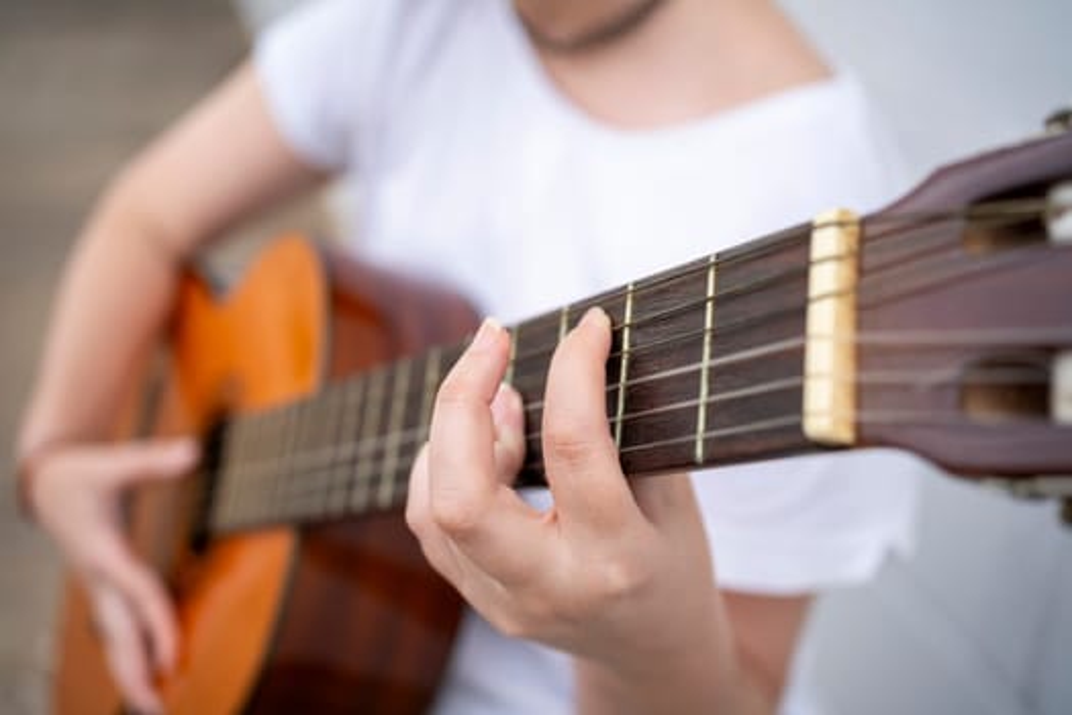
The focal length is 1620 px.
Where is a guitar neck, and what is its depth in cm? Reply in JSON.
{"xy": [658, 395], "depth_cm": 53.0}
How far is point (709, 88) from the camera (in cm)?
68.4
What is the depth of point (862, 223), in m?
0.481
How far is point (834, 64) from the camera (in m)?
0.655
